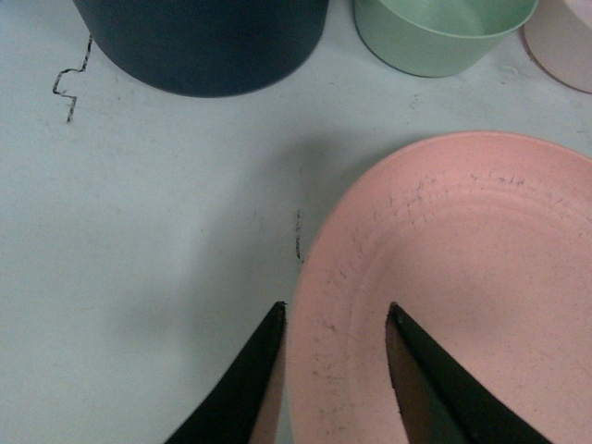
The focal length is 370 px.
(1) Distance of the surface at 115,231 from the lens? Answer in a sentence.
Solution: From where the picture was taken, the surface at 115,231 is about 19.0 cm away.
(2) Which is further into the scene, the surface at 178,259 or the surface at 118,83? Answer in a sentence.
Solution: Comparing the surface at 178,259 with the surface at 118,83, the object at greater depth is the surface at 118,83.
(3) what is distance of the surface at 588,291 to the camera
Answer in a sentence.
Solution: The distance from the camera to the surface at 588,291 is 19.7 cm.
(4) Which one is farther, camera-wise: the surface at 337,305 or the surface at 460,184? Answer in a sentence.
Solution: Of the surface at 337,305 and the surface at 460,184, the one with the larger depth is the surface at 460,184.
(5) please estimate depth for the surface at 513,332
Answer in a sentence.
Solution: From the viewpoint of this photo, the surface at 513,332 is 18.6 cm away.
(6) Between the surface at 460,184 and the surface at 513,332, what's the distance? Answer in a sentence.
Solution: Taking depth into account, the surface at 460,184 and the surface at 513,332 are 8.2 cm apart.
